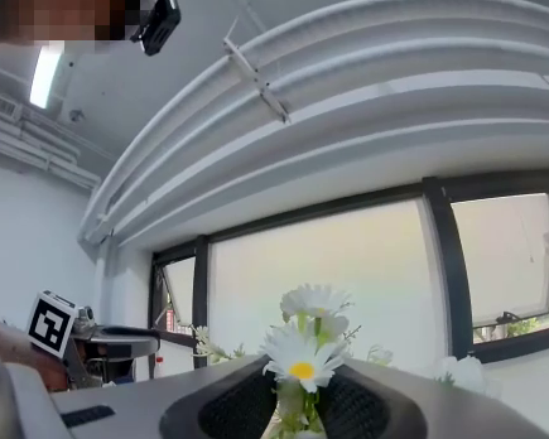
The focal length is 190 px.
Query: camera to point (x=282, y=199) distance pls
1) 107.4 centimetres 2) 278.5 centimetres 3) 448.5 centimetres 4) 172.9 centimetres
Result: 1
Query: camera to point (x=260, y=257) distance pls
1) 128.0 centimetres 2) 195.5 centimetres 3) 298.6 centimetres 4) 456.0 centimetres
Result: 1
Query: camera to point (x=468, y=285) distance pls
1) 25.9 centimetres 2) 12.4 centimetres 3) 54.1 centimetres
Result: 3
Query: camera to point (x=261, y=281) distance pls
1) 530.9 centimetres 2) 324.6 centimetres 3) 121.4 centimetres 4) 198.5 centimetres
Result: 3
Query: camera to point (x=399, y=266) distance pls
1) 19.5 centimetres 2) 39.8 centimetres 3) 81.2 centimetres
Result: 3
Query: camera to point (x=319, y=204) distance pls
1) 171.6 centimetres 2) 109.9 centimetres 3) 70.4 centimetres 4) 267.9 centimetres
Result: 2
